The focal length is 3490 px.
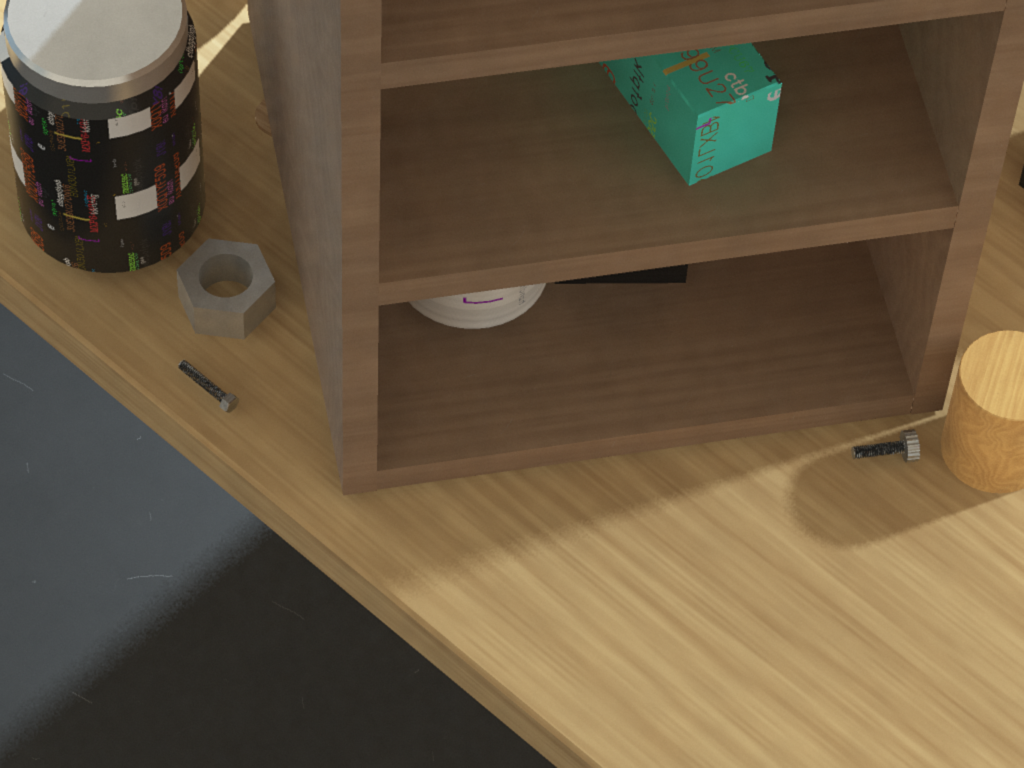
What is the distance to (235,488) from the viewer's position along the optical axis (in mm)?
1536

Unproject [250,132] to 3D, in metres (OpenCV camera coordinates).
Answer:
(-0.122, -0.117, 1.629)

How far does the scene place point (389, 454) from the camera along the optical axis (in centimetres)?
150.9

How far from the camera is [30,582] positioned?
90.02 inches

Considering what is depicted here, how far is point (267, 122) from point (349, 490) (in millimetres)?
210

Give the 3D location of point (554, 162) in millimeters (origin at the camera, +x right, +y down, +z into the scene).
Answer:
(17, -91, 1430)

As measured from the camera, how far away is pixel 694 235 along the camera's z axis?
4.630 ft

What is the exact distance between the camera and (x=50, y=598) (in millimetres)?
2280

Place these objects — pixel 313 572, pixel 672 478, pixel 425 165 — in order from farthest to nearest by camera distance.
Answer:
pixel 313 572
pixel 672 478
pixel 425 165

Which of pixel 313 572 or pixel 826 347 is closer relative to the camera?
pixel 826 347

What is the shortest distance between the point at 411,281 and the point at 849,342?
248 mm

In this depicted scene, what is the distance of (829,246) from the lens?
1.58m

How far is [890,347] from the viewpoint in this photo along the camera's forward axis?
5.089ft

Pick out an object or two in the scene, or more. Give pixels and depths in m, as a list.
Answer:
- bolt (210, 387): 1.539 m
- jar (104, 128): 1.487 m

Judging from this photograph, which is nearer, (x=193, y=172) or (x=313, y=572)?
(x=193, y=172)

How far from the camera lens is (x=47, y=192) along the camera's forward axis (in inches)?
60.43

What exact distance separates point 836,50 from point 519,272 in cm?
17.7

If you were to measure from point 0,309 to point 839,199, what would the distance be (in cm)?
109.9
